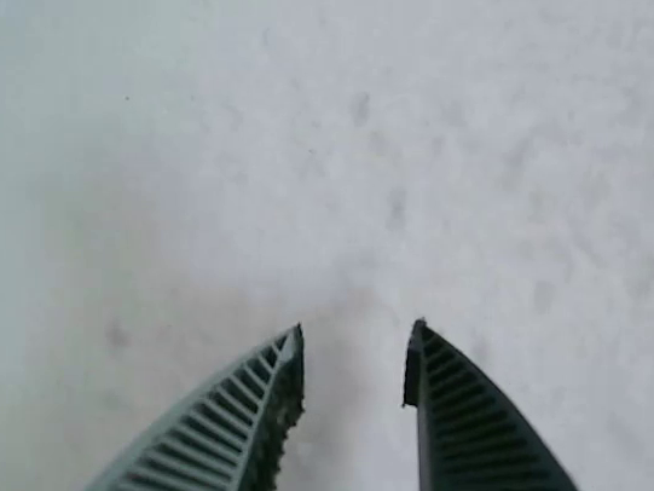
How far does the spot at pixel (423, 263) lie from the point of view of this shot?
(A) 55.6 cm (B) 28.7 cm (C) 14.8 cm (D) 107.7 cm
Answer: C
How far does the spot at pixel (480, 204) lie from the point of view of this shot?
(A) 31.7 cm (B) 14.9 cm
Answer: B
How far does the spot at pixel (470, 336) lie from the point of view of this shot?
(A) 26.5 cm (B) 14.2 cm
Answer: B
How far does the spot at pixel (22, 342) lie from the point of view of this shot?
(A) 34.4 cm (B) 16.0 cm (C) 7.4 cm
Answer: B
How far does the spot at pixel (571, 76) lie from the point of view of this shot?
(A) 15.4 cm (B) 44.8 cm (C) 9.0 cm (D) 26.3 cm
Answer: A
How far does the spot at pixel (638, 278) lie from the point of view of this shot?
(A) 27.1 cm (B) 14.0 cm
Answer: B
